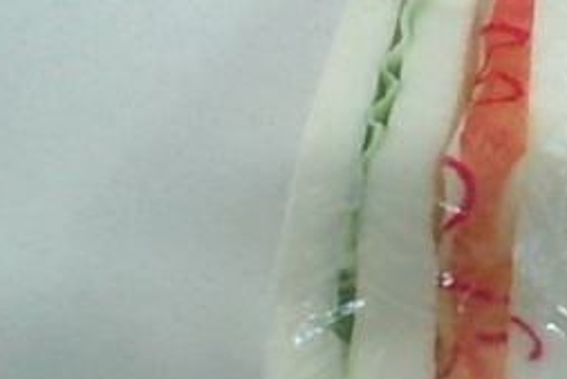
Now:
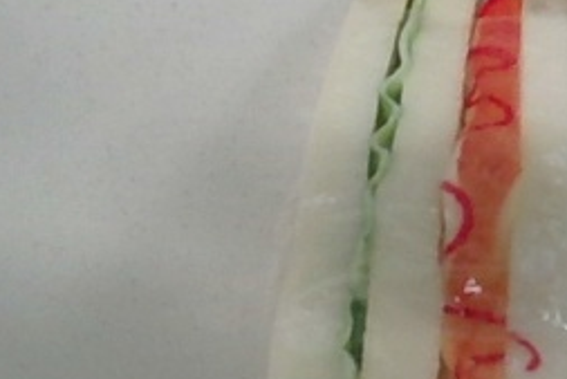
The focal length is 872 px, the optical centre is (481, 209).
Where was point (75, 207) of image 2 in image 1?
[60, 209]
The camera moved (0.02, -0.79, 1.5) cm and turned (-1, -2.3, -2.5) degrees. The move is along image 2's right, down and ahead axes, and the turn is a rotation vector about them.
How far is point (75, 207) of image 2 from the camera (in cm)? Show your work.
Match in image 1: (60, 209)
Lens distortion: small
With the camera's turn undone = (60, 209) rotated by (1, 2.3, 2.5) degrees = (103, 177)
Parallax in y = 177 - 207 = -30 px
Pixels from centre = 177 - 209 = -32 px
Depth = (focal length × move down - pixels from centre × move ahead) / parallax = (872 × (-0.79) - (-32) × 1.5) / (-30) = (-688.88 - (-48)) / (-30) = -640.88 / (-30) = 21.4 cm
